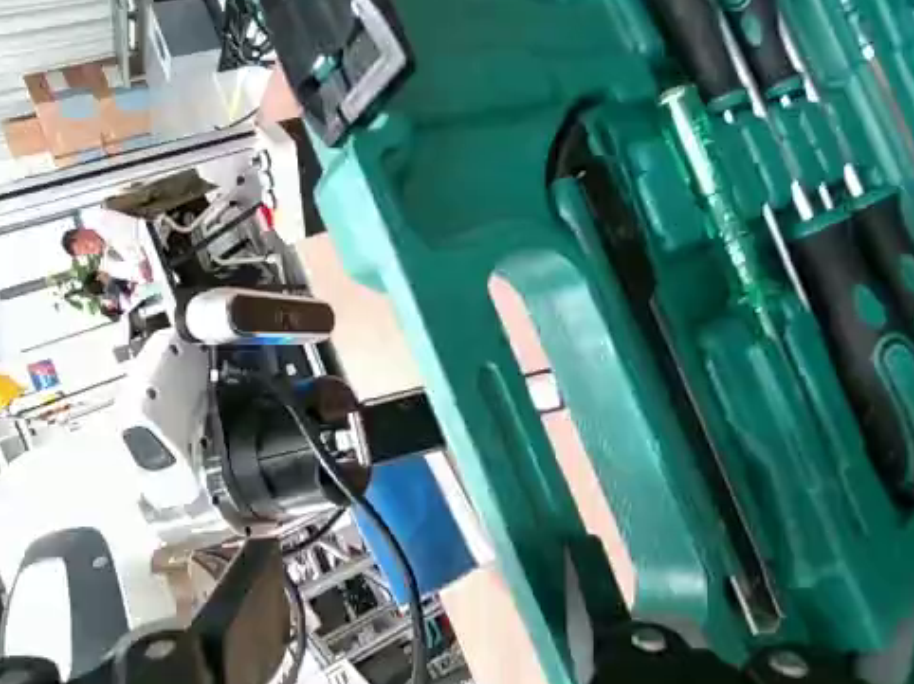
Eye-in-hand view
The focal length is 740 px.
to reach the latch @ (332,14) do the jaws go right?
no
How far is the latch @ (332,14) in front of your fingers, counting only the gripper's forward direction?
Approximately 0.013 m.
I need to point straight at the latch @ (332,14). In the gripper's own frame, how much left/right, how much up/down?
Left by 0.020 m, up by 0.115 m.
